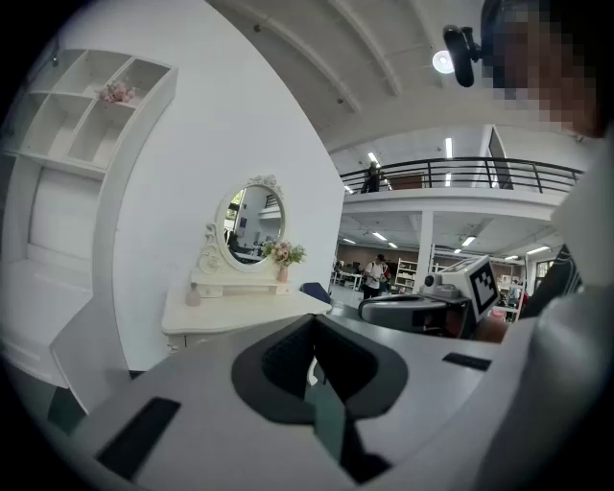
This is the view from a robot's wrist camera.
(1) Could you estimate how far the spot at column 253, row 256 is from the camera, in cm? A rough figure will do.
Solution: 104cm
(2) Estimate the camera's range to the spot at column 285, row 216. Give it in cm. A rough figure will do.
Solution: 112cm
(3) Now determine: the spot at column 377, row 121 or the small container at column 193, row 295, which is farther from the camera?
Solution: the spot at column 377, row 121
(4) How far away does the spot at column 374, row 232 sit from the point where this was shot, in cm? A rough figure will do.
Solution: 516cm
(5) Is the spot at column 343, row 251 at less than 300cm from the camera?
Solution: nope
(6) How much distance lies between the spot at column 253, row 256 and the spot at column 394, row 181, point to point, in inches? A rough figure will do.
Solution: 134in
